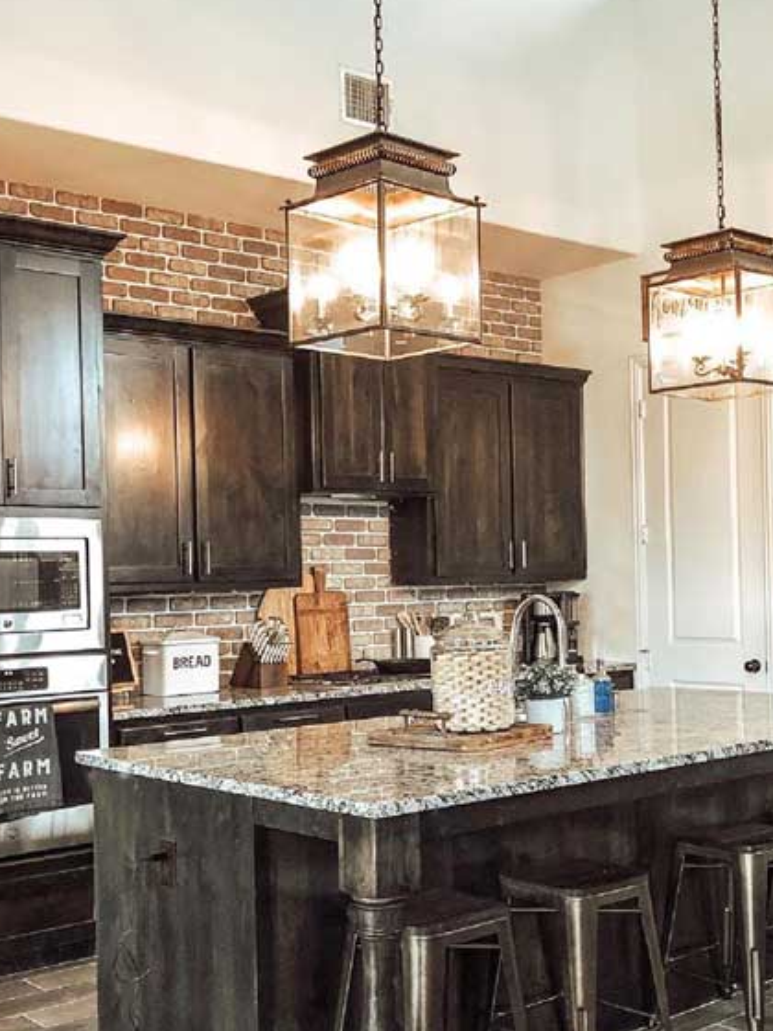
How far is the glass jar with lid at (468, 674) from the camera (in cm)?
382.6
